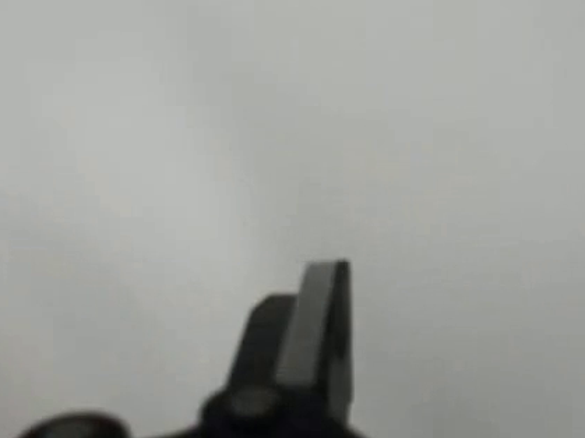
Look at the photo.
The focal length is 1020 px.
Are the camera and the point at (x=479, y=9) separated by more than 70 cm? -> Nope
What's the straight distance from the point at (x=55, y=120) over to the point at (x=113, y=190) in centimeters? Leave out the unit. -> 3.2
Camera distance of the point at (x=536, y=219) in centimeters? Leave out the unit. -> 36.6
